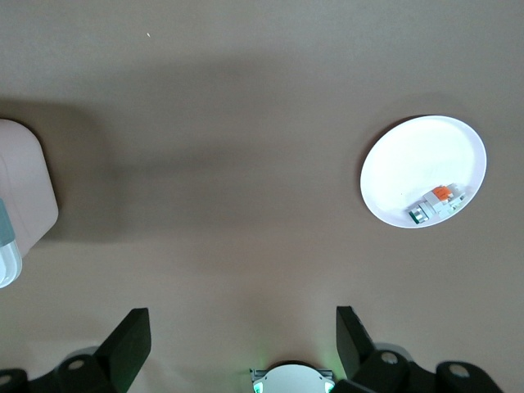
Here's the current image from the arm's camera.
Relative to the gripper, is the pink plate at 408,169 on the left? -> no
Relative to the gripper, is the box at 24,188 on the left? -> yes
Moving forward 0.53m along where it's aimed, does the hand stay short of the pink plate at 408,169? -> no
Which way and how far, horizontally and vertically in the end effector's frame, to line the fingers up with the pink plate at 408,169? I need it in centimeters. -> 24.1 to the right, 6.6 up
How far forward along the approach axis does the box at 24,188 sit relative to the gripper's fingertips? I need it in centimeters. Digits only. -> 29.7
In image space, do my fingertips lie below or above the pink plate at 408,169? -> below
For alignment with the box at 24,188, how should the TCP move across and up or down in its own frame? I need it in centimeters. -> 33.0 to the left, 3.9 up
